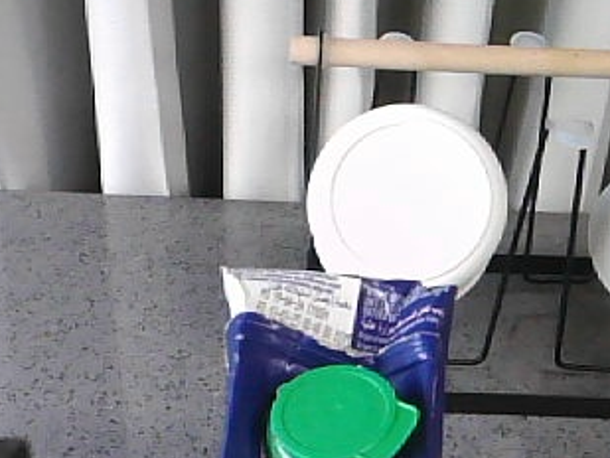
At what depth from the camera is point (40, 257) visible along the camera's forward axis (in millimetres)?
611

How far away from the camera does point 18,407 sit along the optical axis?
1.642ft

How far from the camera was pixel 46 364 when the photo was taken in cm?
52.9

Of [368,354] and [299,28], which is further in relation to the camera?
[299,28]

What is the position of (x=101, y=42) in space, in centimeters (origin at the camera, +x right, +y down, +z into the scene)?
(-12.6, -11.6, 61.0)

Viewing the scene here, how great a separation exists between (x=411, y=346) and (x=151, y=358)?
0.314 m

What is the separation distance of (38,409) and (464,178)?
251 millimetres

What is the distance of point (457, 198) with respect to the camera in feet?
1.336

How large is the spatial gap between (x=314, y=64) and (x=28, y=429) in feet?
0.753

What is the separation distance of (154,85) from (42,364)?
0.636 feet

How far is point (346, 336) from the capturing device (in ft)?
0.829

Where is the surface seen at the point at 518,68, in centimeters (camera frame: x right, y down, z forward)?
(10.2, -7.7, 46.0)

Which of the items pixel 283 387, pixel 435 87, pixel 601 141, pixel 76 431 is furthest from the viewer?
pixel 601 141

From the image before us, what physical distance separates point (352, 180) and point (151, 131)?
0.261 m

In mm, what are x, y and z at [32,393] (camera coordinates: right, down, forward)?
(-141, 86, 510)

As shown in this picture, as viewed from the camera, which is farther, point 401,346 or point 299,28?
point 299,28

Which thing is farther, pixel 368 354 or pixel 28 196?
pixel 28 196

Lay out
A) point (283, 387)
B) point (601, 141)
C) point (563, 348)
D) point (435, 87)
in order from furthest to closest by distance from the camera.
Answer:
1. point (601, 141)
2. point (435, 87)
3. point (563, 348)
4. point (283, 387)

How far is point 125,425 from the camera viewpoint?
49.1 cm

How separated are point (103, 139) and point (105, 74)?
5.0cm

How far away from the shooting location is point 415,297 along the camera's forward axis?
0.256 m

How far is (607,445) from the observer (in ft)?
1.589

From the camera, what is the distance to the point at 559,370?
1.718ft
